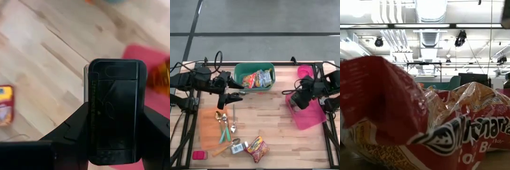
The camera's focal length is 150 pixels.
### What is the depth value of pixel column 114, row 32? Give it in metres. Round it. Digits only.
0.37

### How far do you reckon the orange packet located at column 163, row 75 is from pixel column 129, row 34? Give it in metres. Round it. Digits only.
0.14

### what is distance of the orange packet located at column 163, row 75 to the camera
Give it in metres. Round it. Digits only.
0.28

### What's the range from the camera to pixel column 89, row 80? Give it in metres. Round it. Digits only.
0.08

